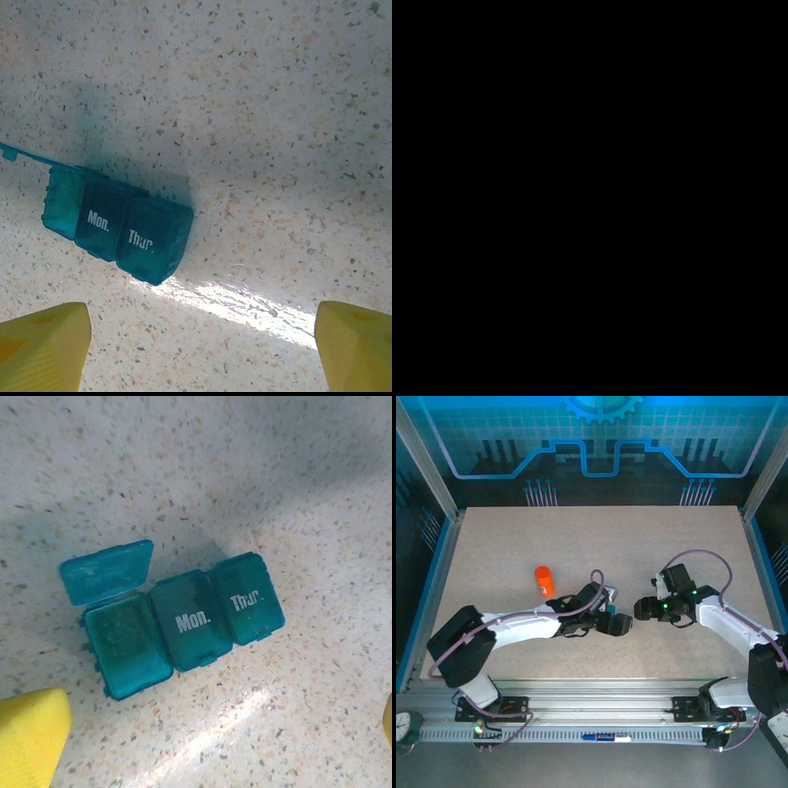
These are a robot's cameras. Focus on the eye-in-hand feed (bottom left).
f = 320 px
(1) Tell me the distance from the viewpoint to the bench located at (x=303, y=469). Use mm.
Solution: 195 mm
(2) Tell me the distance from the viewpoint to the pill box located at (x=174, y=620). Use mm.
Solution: 135 mm
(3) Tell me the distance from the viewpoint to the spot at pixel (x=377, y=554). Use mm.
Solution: 207 mm
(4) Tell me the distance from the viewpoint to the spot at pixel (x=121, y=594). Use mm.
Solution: 130 mm
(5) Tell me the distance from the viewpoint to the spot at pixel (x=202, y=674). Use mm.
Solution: 160 mm
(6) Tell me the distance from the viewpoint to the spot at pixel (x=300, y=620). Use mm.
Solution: 182 mm
